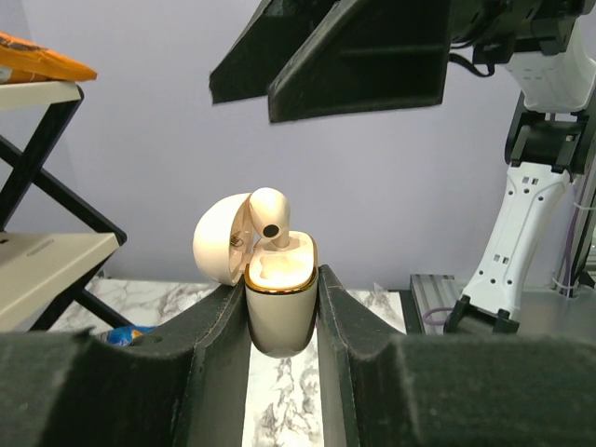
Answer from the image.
What is the distance between the camera and the point at (96, 420)?
(A) 4 cm
(B) 2 cm
A

What is the distance between the camera and the point at (212, 31)?
(A) 65 cm
(B) 253 cm
(C) 497 cm
(D) 128 cm
A

What is the distance between the camera and the point at (552, 62)?
(A) 16 cm
(B) 32 cm
B

What is the distance between the camera and the point at (315, 423)?
(A) 75 cm
(B) 49 cm
B

What is the distance between the camera and the point at (309, 191)?
(A) 146 cm
(B) 75 cm
(C) 39 cm
B

What is the distance between the camera and the point at (261, 343)?
(A) 11 cm
(B) 7 cm
A

Need depth of the point at (196, 387) from the camera.
(A) 6 cm
(B) 4 cm
(C) 10 cm
(D) 3 cm
A

